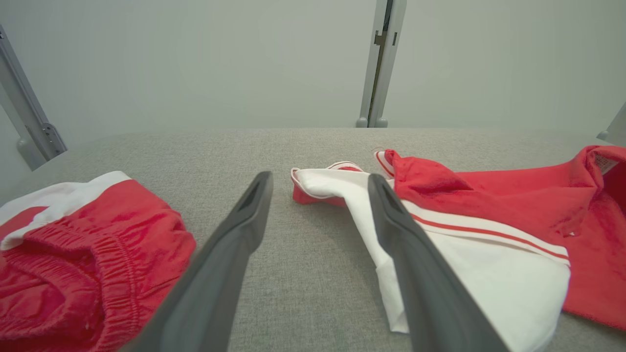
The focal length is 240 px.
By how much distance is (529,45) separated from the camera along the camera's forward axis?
717 mm

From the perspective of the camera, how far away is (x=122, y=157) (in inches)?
12.28

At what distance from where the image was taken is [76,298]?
0.396ft

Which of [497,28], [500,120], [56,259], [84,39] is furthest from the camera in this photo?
[500,120]

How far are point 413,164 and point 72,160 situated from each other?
0.436 meters

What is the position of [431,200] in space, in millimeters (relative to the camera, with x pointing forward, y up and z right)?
(189, -25, 94)

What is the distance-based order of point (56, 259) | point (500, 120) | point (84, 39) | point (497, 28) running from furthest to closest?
point (500, 120)
point (497, 28)
point (84, 39)
point (56, 259)

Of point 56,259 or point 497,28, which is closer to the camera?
point 56,259

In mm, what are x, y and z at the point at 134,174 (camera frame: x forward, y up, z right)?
(279, -7, -214)

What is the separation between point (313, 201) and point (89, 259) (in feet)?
0.572

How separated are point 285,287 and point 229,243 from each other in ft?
0.403

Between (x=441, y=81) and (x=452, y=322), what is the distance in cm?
86.4

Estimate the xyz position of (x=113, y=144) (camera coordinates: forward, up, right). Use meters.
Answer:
(0.351, 0.036, -0.302)

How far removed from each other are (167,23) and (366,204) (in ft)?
2.335

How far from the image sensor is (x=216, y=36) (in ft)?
2.053

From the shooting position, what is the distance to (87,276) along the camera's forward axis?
142 mm

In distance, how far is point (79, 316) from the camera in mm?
118

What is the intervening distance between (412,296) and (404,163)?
14.5cm

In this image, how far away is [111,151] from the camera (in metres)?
0.328

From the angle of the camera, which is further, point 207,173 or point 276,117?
point 276,117

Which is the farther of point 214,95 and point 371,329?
point 214,95

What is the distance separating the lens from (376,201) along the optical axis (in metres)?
0.093

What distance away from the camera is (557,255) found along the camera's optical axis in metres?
0.183
